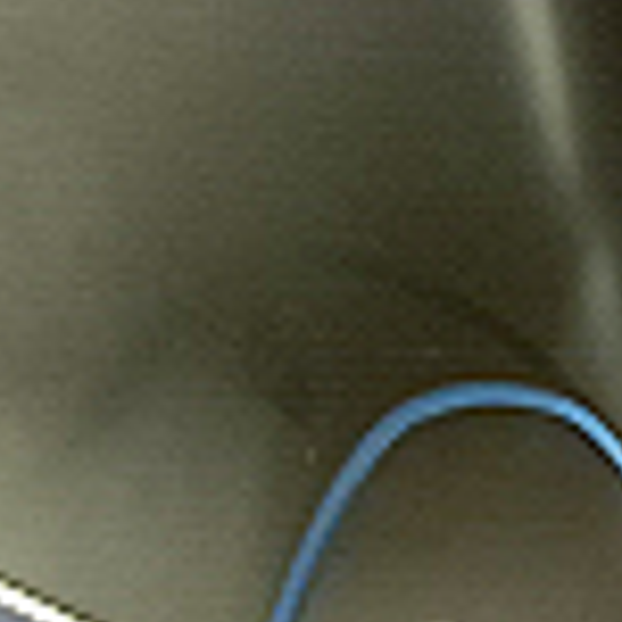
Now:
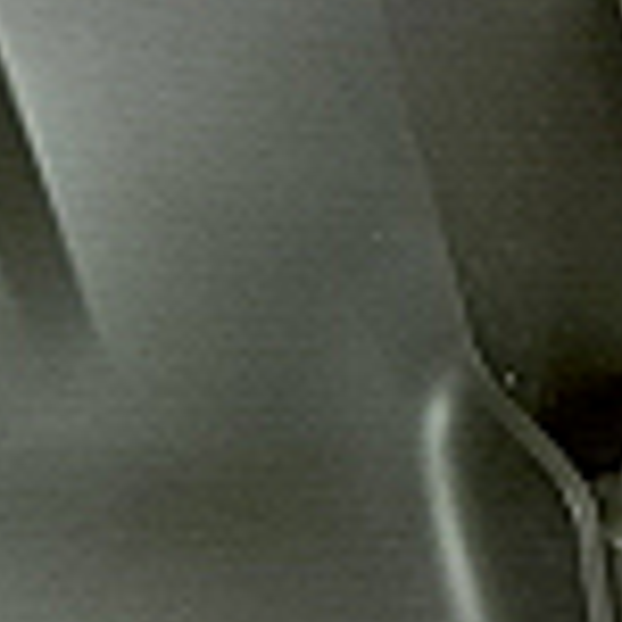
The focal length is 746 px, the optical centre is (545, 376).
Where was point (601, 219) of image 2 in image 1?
out of view
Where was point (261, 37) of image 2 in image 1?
out of view
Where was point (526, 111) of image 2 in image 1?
out of view
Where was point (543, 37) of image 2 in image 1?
out of view
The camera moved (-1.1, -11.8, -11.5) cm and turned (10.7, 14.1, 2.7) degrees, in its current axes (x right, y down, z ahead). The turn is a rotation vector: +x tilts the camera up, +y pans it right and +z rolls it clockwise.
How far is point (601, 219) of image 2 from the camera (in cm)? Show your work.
Same point in image 1: out of view, so can't triangulate
Depth by eye: about 37.7 cm
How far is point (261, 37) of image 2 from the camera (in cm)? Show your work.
Same point in image 1: out of view, so can't triangulate
Depth by eye: about 23.6 cm
